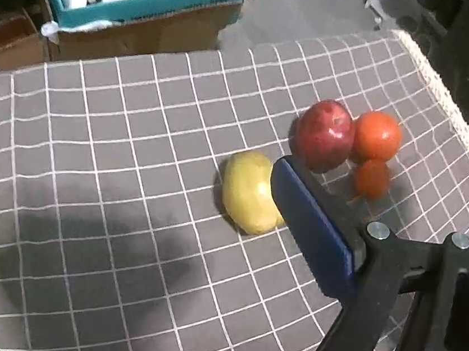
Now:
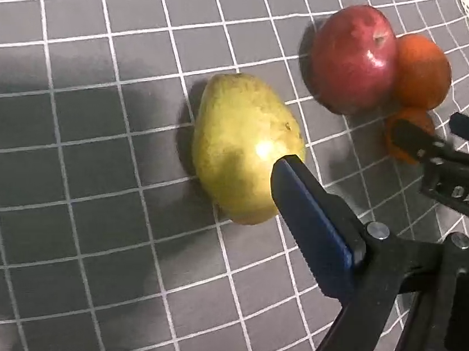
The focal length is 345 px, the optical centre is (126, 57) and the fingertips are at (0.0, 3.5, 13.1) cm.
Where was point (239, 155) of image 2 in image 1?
[251, 194]
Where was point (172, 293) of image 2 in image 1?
[215, 285]
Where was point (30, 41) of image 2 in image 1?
[121, 139]
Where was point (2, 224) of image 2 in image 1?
[112, 244]
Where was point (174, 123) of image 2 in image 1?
[211, 184]
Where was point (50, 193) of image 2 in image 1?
[140, 226]
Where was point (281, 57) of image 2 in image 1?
[276, 140]
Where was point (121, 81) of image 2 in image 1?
[178, 161]
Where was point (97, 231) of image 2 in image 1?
[169, 247]
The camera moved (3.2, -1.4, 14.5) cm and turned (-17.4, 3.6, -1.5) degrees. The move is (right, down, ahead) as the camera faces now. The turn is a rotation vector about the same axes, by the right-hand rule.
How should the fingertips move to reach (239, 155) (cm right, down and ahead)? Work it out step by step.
Match in image 1: (251, 194)
Lens distortion: too large to triangulate
Estimated depth ≈ 14.8 cm
Right of the camera ≈ 5.2 cm
Down from the camera ≈ 4.5 cm
From the fingertips = (right, down, depth) - fingertips = (5.2, 4.5, 14.8) - (0.0, 3.5, 13.1) = (5.2, 1.0, 1.7) cm
If I closed now, would that point be between the fingertips? no
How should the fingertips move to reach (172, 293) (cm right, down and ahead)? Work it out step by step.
Match in image 1: (215, 285)
Lens distortion: too large to triangulate
Estimated depth ≈ 16.1 cm
Right of the camera ≈ 2.6 cm
Down from the camera ≈ 13.4 cm
From the fingertips = (right, down, depth) - fingertips = (2.6, 13.4, 16.1) - (0.0, 3.5, 13.1) = (2.6, 9.9, 3.0) cm
If I closed now, would that point be between the fingertips? no
